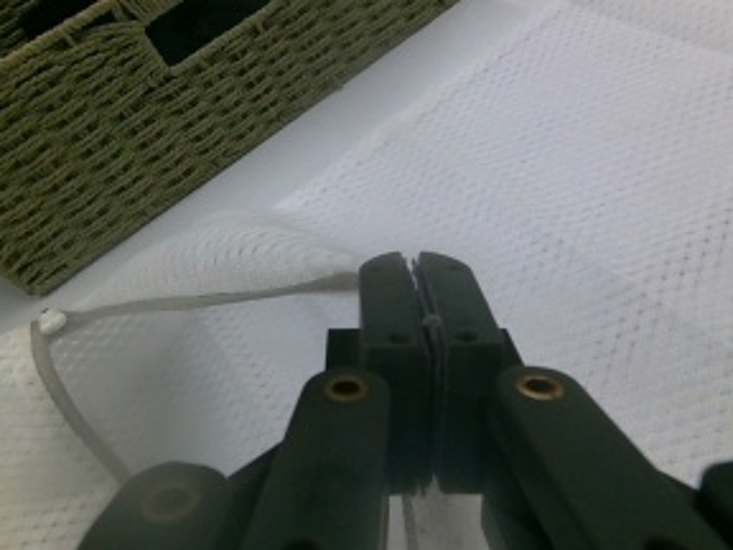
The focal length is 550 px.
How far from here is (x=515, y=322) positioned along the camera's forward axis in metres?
0.235

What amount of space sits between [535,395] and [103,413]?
0.217 m

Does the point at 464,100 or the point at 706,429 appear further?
the point at 464,100

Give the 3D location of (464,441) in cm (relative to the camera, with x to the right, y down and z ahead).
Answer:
(1.5, 2.5, 8.3)

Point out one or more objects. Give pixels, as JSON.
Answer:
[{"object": "mesh", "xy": [691, 192]}]

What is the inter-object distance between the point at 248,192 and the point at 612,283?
0.217 m

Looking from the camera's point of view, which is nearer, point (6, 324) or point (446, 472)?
point (446, 472)

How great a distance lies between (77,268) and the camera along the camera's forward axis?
0.342 meters

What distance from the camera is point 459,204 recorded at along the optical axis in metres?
0.283

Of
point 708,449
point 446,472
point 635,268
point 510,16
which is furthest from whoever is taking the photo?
point 510,16

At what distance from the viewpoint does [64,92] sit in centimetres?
29.3

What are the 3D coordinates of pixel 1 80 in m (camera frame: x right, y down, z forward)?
(-0.184, -0.098, 0.274)

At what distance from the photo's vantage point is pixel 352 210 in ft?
1.001

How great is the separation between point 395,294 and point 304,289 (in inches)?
6.95

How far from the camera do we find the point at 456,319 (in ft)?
0.290

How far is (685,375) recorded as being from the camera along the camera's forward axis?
0.664 ft

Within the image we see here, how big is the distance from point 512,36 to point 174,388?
0.965ft

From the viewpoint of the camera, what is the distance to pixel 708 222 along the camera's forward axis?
0.774 feet
